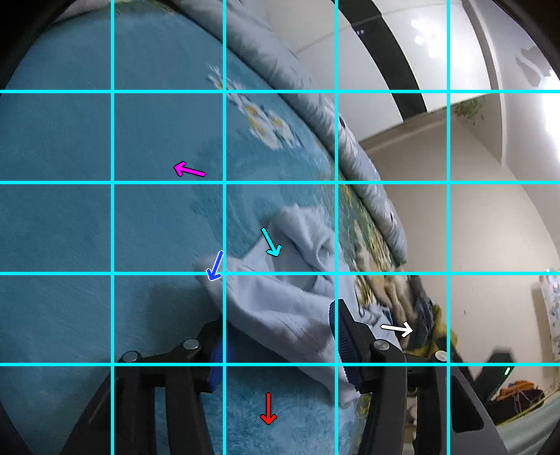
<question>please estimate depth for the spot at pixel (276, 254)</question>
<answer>19.8 cm</answer>
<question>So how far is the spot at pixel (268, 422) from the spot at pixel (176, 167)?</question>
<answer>21.4 cm</answer>
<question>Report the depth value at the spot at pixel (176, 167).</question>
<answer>14.7 cm</answer>
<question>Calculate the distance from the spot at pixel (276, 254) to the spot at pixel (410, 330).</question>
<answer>54.0 cm</answer>
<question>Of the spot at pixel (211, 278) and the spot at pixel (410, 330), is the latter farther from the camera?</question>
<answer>Yes</answer>
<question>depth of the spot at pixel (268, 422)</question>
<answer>12.8 cm</answer>
